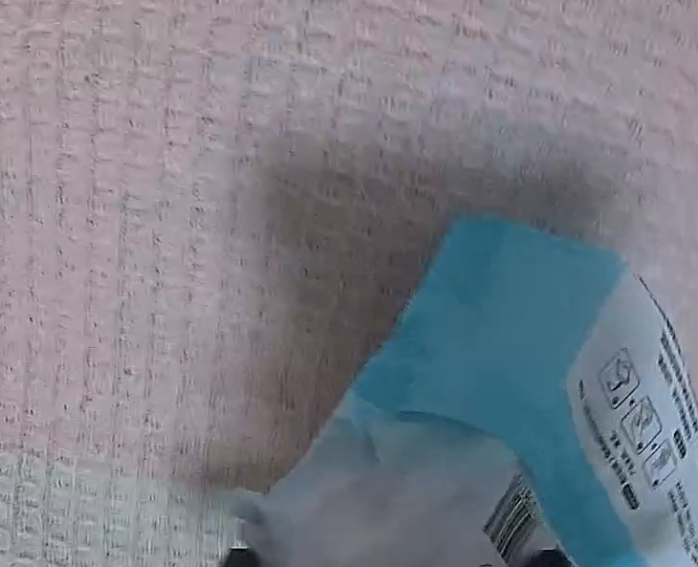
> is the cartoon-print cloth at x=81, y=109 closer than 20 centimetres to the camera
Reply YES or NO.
YES
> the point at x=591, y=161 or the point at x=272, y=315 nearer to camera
point at x=591, y=161
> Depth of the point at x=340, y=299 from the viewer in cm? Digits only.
18.3
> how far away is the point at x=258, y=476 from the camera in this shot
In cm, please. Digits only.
20.0
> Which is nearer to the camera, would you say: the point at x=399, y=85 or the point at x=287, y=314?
point at x=399, y=85
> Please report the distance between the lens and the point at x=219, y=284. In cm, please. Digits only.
17.8
